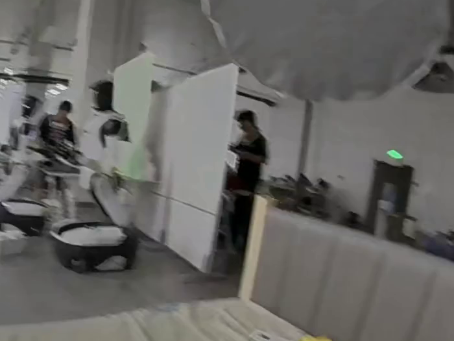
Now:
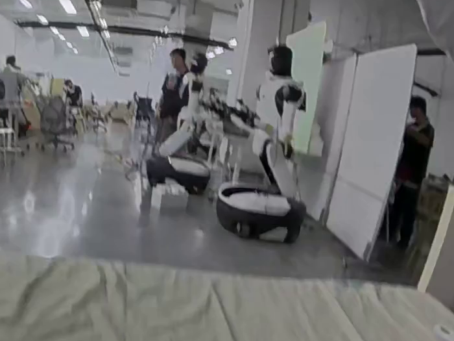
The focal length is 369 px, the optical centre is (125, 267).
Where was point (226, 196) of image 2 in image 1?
[60, 234]
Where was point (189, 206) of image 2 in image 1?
[27, 248]
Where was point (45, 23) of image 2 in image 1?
out of view
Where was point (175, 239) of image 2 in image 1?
[17, 284]
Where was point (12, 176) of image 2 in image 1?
out of view
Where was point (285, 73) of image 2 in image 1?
[107, 108]
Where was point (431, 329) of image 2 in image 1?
out of view
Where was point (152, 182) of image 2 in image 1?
out of view
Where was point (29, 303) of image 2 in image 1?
out of view
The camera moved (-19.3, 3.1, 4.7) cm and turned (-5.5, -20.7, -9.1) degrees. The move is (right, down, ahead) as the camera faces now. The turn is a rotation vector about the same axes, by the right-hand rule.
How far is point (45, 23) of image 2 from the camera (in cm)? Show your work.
In image 1: out of view, so can't triangulate
Estimated depth ≈ 598.1 cm
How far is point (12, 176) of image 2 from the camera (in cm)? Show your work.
In image 1: out of view, so can't triangulate
Estimated depth ≈ 414.7 cm
